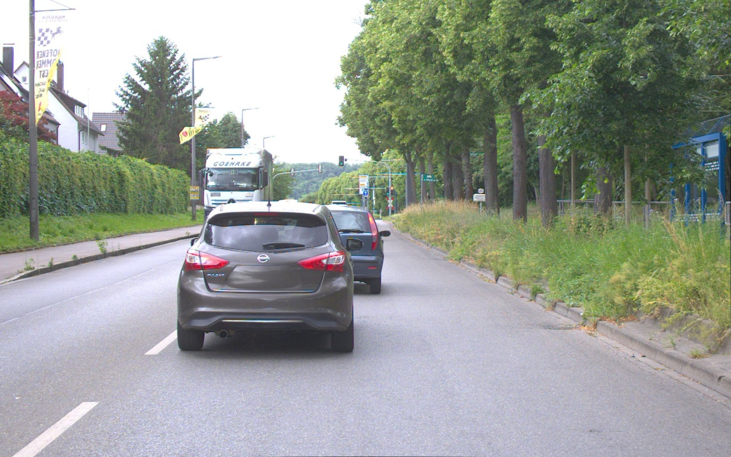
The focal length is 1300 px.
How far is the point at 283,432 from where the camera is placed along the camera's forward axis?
29.0 ft

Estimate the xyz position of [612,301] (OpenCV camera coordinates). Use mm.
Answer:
(3179, 974, 16622)

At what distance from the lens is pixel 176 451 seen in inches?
321

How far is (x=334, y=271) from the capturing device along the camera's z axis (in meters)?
12.1

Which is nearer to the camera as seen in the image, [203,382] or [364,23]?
[203,382]

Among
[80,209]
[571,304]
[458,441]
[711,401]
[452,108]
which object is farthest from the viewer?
[80,209]

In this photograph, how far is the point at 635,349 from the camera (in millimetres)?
14177

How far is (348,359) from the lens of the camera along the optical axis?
12866mm

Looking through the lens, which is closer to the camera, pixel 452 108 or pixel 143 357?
pixel 143 357

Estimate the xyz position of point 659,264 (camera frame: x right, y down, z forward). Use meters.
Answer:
(3.47, 0.47, 15.28)

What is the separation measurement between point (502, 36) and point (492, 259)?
4.99 meters

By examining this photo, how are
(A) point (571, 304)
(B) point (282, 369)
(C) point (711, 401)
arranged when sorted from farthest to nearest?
(A) point (571, 304), (B) point (282, 369), (C) point (711, 401)

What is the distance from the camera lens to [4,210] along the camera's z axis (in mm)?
43074

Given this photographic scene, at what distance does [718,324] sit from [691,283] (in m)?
1.04

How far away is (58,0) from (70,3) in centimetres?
38

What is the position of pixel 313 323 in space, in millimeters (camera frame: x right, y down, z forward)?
(-464, 930, 12285)

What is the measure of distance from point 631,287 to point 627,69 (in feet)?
26.9

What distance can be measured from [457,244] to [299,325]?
27322mm

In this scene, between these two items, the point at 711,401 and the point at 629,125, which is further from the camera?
the point at 629,125

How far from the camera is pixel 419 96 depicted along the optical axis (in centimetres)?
5506

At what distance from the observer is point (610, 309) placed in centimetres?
1617

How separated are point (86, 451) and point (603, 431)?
3.50 metres

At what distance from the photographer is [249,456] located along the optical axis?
801cm
